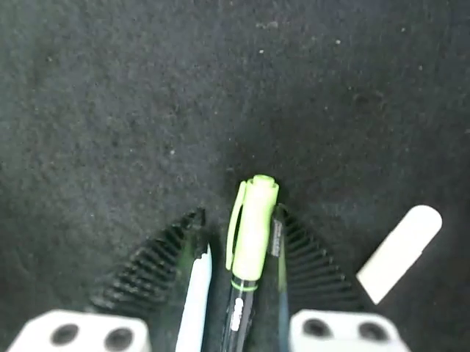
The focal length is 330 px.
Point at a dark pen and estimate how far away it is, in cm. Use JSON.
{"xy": [236, 315], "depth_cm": 13.2}
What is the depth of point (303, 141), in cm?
12.4
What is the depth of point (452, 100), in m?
0.114
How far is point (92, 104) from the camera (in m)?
0.127
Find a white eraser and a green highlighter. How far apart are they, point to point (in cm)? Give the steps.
White eraser: at (400, 253), depth ≈ 13.0 cm
Green highlighter: at (252, 227), depth ≈ 12.6 cm
Gap across the image ≈ 5.9 cm
Depth gap = 13.0 - 12.6 = 0.4 cm
Straight-line distance = √(gap across the image² + depth gap²) = √(5.9² + 0.4²) = 5.9 cm
